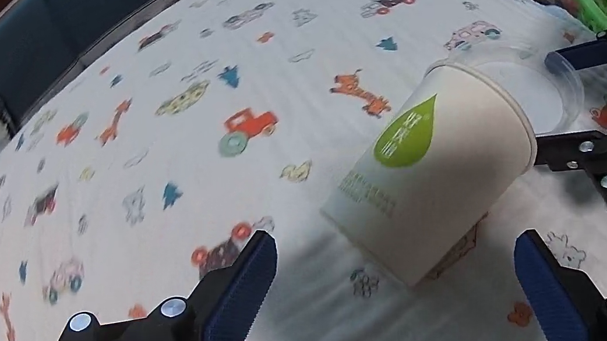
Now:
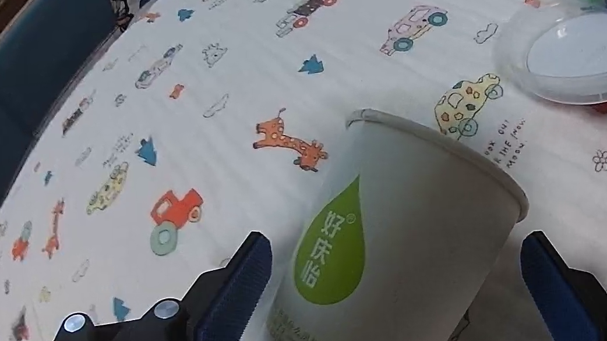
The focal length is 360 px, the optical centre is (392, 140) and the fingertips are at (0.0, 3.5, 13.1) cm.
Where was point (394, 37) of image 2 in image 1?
[456, 39]
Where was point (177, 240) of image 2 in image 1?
[246, 146]
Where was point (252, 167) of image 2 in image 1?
[326, 104]
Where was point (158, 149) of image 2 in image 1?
[241, 76]
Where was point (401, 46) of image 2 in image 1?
[461, 46]
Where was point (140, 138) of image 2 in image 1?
[224, 65]
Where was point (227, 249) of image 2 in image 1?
[292, 159]
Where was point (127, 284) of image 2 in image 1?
[185, 174]
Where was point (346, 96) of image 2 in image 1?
[413, 71]
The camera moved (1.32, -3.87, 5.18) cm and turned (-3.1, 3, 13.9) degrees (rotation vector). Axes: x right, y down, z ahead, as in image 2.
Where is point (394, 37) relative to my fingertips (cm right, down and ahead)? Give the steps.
In image 1: (456, 39)
Lens distortion: too large to triangulate
Estimated depth ~ 22.2 cm
Right of the camera ~ 0.1 cm
Down from the camera ~ -6.6 cm
From the fingertips = (right, down, depth) - fingertips = (0.1, -6.6, 22.2) - (0.0, 3.5, 13.1) = (0.1, -10.1, 9.1) cm
Is that point where the fingertips would close? no
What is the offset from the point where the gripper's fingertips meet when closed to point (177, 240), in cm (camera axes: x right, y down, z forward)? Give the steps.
In image 1: (246, 146)
Lens distortion: too large to triangulate
Estimated depth ~ 16.6 cm
Right of the camera ~ -11.8 cm
Down from the camera ~ 5.5 cm
From the fingertips = (right, down, depth) - fingertips = (-11.8, 5.5, 16.6) - (0.0, 3.5, 13.1) = (-11.8, 2.0, 3.5) cm
Is that point where the fingertips would close? no
